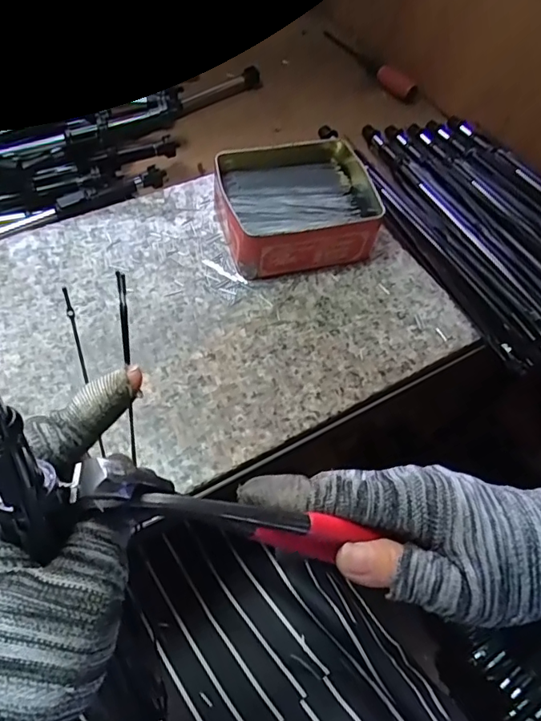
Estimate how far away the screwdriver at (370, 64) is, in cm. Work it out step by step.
Edges: (325, 30), (416, 99)
Physical span across the line of sight ≈ 13.8 cm
Span in pixels = √((416 − 325)² + (99 − 30)²) = 114 px
Focal length ≈ 520 px
Depth = focal length × physical span / span in pixels = 520 × 13.8 / 114 = 62.9 cm
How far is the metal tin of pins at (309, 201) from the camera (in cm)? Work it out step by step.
Edges: (214, 208), (384, 209)
Physical span across the line of sight ≈ 14.3 cm
Span in pixels = √((384 − 214)² + (209 − 208)²) = 170 px
Depth = focal length × physical span / span in pixels = 520 × 14.3 / 170 = 43.7 cm
